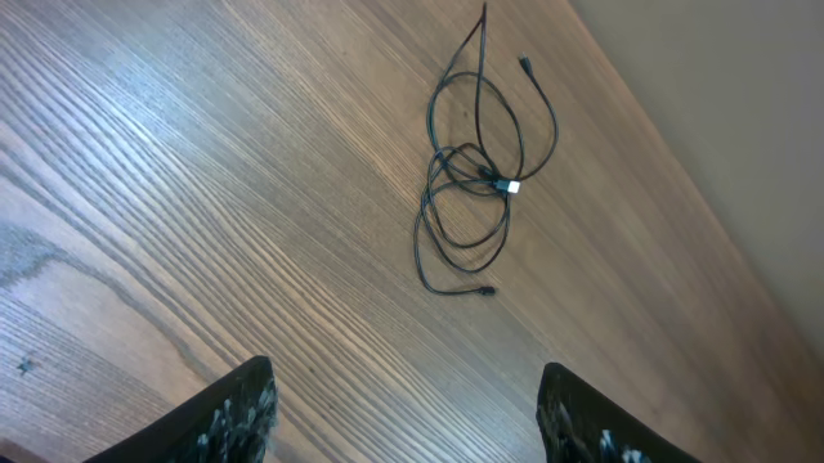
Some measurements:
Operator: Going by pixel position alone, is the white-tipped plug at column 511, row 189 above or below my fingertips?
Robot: The white-tipped plug at column 511, row 189 appears above the fingertips in the photo.
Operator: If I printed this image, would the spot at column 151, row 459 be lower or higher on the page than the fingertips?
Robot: In the image, the spot at column 151, row 459 appears lower than the fingertips.
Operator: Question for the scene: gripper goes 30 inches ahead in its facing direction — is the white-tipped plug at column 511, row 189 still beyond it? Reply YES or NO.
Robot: NO
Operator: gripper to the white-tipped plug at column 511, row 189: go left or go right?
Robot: Right, as far as I can tell.
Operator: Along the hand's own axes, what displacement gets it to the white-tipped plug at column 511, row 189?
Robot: The gripper should go 4.4 inches right, 3.7 inches down and 15.0 inches forward.
